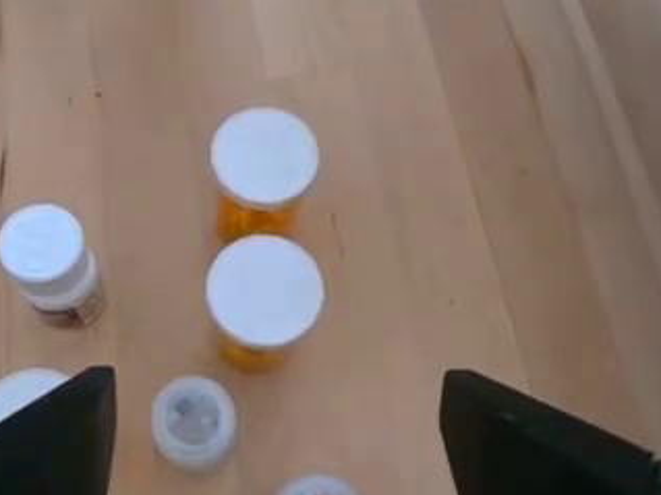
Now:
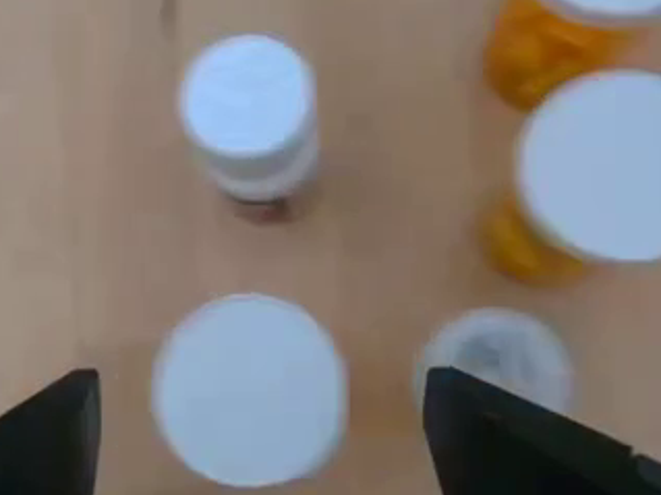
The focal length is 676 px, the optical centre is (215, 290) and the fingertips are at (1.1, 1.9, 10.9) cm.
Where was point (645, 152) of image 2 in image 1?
[274, 281]
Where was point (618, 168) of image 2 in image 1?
[259, 290]
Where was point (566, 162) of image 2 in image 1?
[231, 284]
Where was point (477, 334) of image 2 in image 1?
[181, 393]
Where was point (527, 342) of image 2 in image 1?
[211, 399]
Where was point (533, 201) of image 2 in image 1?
[212, 309]
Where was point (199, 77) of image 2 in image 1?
[10, 228]
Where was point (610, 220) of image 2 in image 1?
[254, 318]
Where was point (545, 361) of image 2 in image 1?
[223, 412]
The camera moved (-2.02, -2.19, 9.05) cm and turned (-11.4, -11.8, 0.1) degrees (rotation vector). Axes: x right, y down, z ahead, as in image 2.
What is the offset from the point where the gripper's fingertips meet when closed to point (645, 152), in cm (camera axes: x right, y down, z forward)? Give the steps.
In image 1: (274, 281)
Lens distortion: small
Without the rotation = (274, 281) rotated by (11.4, 11.8, -0.1) degrees = (422, 140)
Disparity in x = 422 - 645 = -223 px
Pixels from centre = 422 - 215 = 207 px
Depth = (focal length * move right - pixels from centre * move ahead) / disparity = (676 * (-2.02) - 207 * 9.05) / (-223) = (-1365.52 - 1873.35) / (-223) = -3238.87 / (-223) = 14.5 cm
Right of the camera = (x - centre x) * depth / focal length = (645 - 215) * 14.5 / 676 = 9.2 cm
Down from the camera = (y - centre y) * depth / focal length = (152 - 290) * 14.5 / 676 = -3.0 cm
Offset = (right, down, depth) - fingertips = (9.2, -3.0, 14.5) - (1.1, 1.9, 10.9) = (8.1, -4.9, 3.6) cm
Between the fingers? no
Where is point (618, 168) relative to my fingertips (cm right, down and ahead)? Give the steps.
In image 1: (259, 290)
Lens distortion: small
Without the rotation = (259, 290) rotated by (11.4, 11.8, -0.1) degrees = (406, 151)
Disparity in x = 406 - 618 = -212 px
Pixels from centre = 406 - 215 = 191 px
Depth = (focal length * move right - pixels from centre * move ahead) / disparity = (676 * (-2.02) - 191 * 9.05) / (-212) = (-1365.52 - 1728.55) / (-212) = -3094.07 / (-212) = 14.6 cm
Right of the camera = (x - centre x) * depth / focal length = (618 - 215) * 14.6 / 676 = 8.7 cm
Down from the camera = (y - centre y) * depth / focal length = (168 - 290) * 14.6 / 676 = -2.6 cm
Offset = (right, down, depth) - fingertips = (8.7, -2.6, 14.6) - (1.1, 1.9, 10.9) = (7.6, -4.5, 3.7) cm
Between the fingers? no
